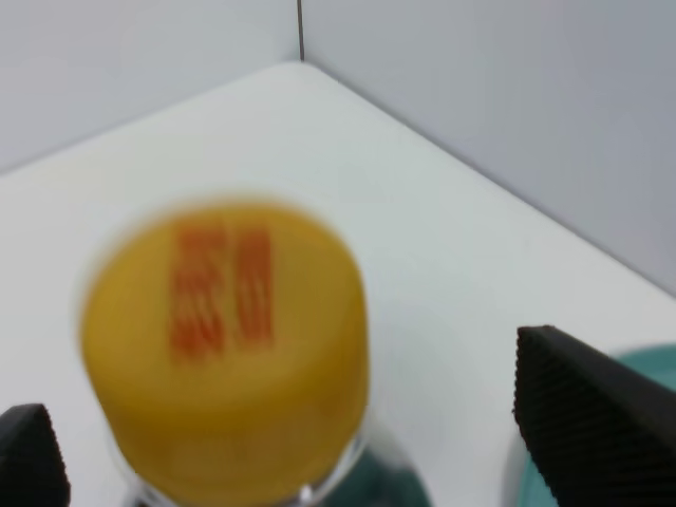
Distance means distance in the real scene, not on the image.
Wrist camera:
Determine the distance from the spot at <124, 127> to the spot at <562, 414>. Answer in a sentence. The distance from the spot at <124, 127> to the spot at <562, 414> is 55.5 centimetres.
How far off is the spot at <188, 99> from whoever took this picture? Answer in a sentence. From the look of it, the spot at <188, 99> is 61.5 centimetres from the camera.
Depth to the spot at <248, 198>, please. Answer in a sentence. The z-distance from the camera to the spot at <248, 198> is 51.6 centimetres.
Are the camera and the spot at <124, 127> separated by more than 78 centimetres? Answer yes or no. no
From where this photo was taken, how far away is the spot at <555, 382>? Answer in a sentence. Measured from the camera, the spot at <555, 382> is 10.5 centimetres away.
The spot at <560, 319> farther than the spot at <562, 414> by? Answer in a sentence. From the camera, the spot at <560, 319> is more distant than the spot at <562, 414> by 32.2 centimetres.
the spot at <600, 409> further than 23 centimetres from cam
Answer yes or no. no
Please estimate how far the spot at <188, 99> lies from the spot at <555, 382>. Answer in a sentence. The spot at <555, 382> lies at a distance from the spot at <188, 99> of about 56.8 centimetres.
